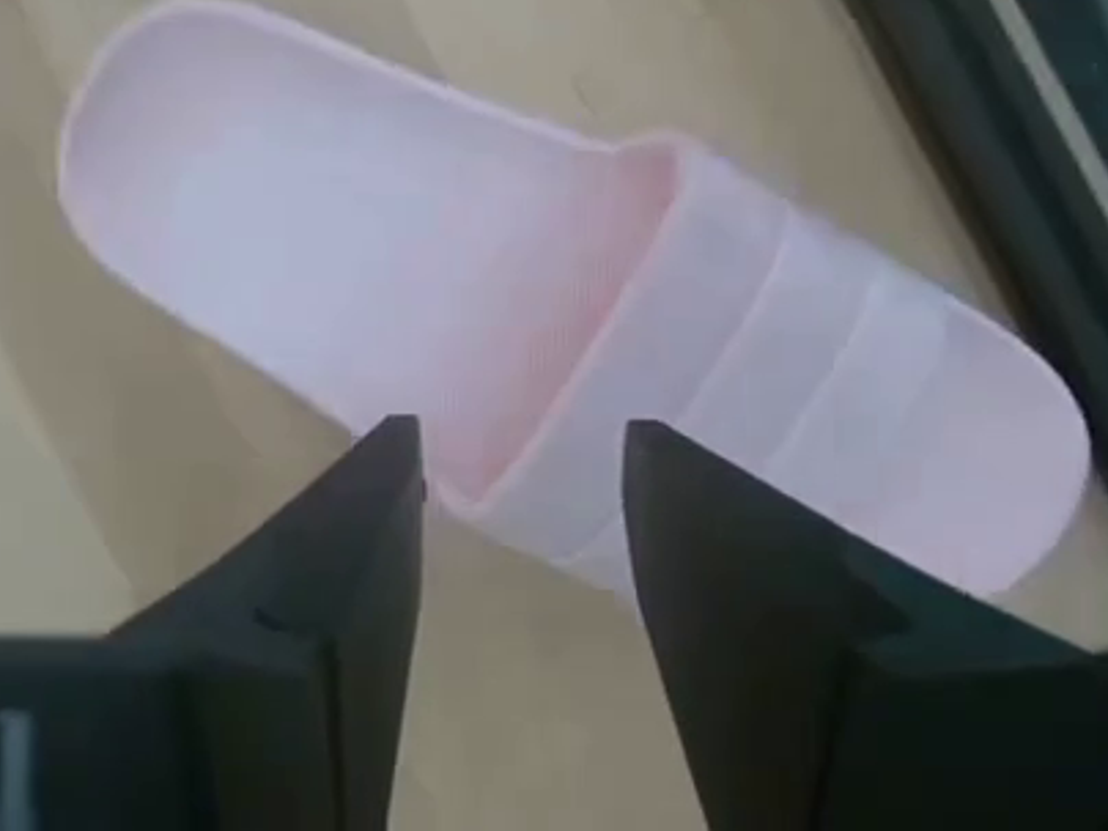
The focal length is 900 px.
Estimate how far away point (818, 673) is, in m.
0.063
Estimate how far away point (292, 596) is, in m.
0.064
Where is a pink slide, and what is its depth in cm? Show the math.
Position in the image: (503, 278)
Edge pixels: (105, 53), (1008, 584)
Span in pixels = √((1008 − 105)² + (584 − 53)²) = 1048 px
True span ≈ 23.7 cm
Depth = focal length × true span / span in pixels = 900 × 23.7 / 1048 = 20.4 cm
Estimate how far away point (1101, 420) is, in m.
0.213
